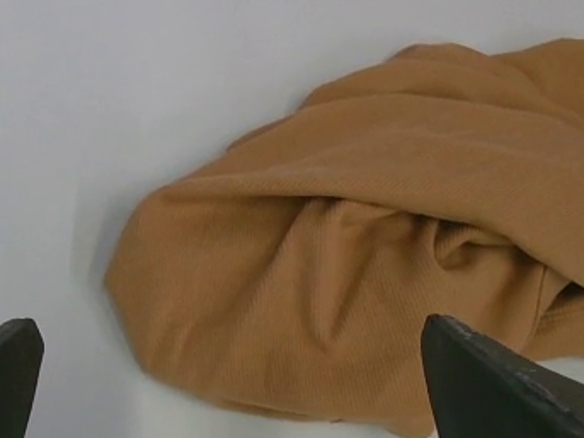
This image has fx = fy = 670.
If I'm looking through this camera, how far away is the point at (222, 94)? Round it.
~34 centimeters
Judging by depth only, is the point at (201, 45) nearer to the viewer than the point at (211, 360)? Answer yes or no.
no
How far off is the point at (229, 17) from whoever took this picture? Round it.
~36 centimeters
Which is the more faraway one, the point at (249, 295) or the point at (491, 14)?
the point at (491, 14)
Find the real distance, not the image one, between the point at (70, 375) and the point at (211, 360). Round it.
~6 centimeters
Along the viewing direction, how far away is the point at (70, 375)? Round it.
~26 centimeters
